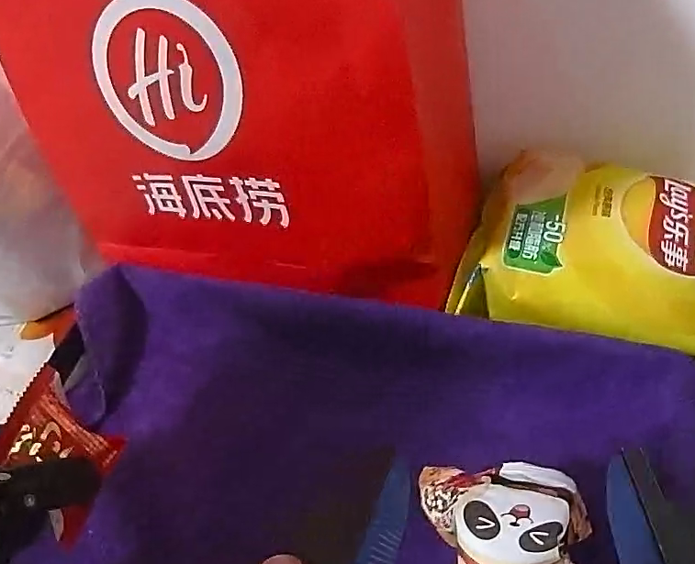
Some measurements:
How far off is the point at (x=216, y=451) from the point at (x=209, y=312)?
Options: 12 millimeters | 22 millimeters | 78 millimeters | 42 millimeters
78 millimeters

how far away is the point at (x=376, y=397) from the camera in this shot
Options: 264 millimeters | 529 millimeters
264 millimeters

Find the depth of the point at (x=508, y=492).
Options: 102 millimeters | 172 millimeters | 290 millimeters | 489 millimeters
172 millimeters

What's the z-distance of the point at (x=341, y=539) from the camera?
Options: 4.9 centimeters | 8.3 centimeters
8.3 centimeters

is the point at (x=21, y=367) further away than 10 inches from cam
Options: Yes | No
Yes

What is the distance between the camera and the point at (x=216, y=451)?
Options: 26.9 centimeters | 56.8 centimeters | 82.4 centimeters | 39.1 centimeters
26.9 centimeters

